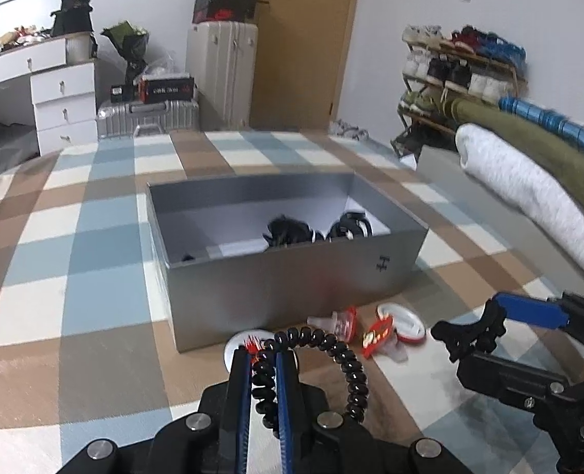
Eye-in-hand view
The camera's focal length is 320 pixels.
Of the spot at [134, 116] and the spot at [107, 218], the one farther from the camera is the spot at [134, 116].
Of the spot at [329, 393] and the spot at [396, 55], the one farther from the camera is the spot at [396, 55].
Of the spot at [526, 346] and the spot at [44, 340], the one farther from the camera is the spot at [526, 346].
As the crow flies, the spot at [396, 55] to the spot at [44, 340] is 2.272 meters.
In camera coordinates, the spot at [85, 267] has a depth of 0.210 meters.
